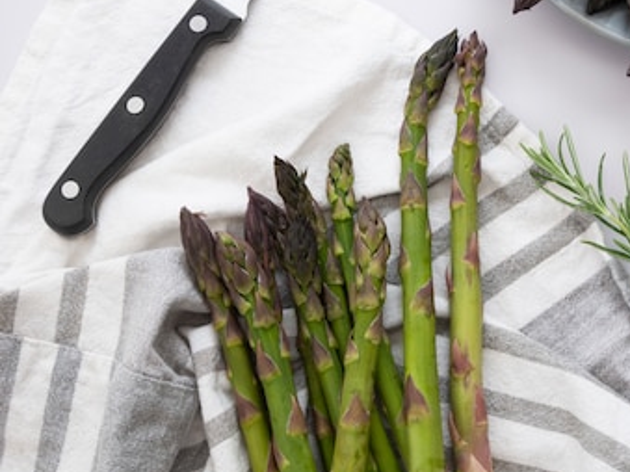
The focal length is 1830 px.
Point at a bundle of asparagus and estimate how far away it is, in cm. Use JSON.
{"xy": [359, 402], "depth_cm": 68.4}
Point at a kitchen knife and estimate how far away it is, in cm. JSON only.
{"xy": [199, 30], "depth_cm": 72.7}
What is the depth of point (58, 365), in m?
0.699
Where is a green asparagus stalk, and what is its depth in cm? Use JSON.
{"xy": [287, 430], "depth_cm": 69.2}
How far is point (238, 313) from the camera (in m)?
0.705
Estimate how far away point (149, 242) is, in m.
0.717
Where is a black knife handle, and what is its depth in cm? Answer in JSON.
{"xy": [134, 118], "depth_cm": 72.1}
